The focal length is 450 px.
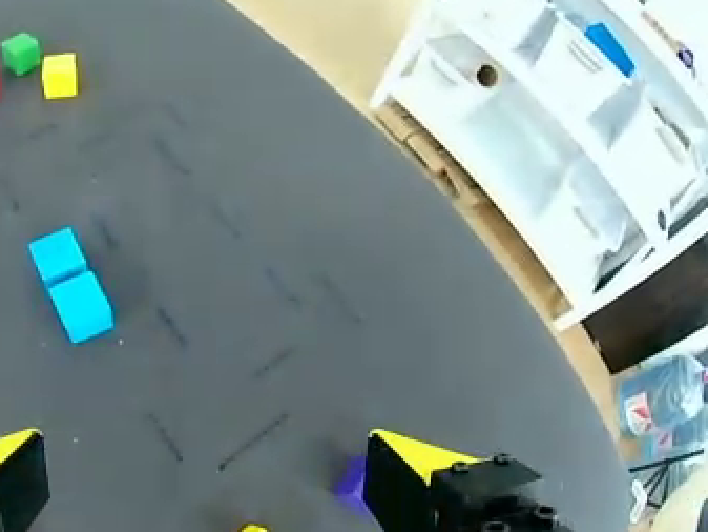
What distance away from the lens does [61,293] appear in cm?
21.9

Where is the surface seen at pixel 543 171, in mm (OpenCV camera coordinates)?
(780, -369, 1650)

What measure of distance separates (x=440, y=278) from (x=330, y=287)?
0.352 ft

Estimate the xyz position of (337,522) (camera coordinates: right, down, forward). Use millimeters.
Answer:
(-1, 163, 253)

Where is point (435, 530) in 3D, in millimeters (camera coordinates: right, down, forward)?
(19, 50, 75)

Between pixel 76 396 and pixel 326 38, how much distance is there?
2.007 meters

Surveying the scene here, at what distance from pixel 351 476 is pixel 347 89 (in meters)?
1.680

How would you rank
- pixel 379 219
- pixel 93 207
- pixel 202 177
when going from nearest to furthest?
pixel 93 207 → pixel 202 177 → pixel 379 219

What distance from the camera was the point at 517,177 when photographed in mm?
1559

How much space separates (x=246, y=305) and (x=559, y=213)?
55.03 inches

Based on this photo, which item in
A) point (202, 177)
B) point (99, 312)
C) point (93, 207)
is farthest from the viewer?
point (202, 177)

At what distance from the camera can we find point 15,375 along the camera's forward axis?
207mm

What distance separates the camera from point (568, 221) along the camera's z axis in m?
1.415

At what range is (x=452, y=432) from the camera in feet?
1.051

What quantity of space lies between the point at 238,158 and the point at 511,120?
5.459 feet

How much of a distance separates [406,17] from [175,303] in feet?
8.533

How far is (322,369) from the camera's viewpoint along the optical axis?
11.80 inches

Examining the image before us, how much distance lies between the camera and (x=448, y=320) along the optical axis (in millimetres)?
368

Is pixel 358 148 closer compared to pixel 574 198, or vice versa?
pixel 358 148

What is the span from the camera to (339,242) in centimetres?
35.8

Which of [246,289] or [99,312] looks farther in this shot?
[246,289]

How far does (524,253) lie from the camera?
162.4 centimetres

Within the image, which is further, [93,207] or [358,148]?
[358,148]
